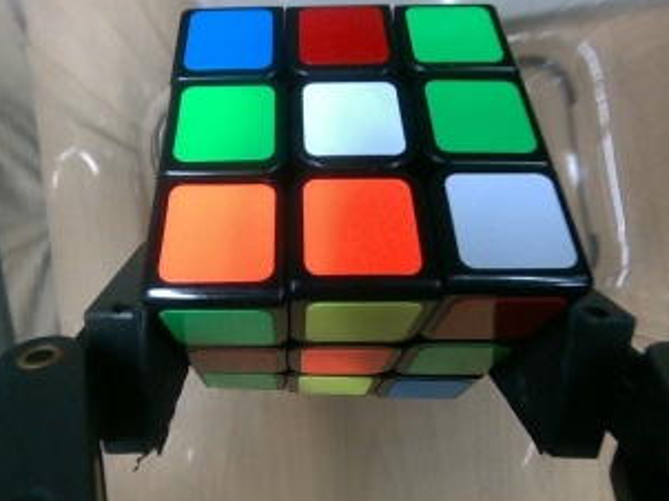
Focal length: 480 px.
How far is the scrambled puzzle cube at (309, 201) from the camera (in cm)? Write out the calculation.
Real size ≈ 6.2 cm
Edge pixels: (156, 201), (563, 201)
Size in pixels = 563 − 156 = 407 px
Depth = focal length × real size ÷ size in pixels = 480 × 6.2 ÷ 407 = 7.3 cm
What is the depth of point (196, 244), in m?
0.07
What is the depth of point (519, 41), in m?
0.21
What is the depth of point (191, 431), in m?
0.21
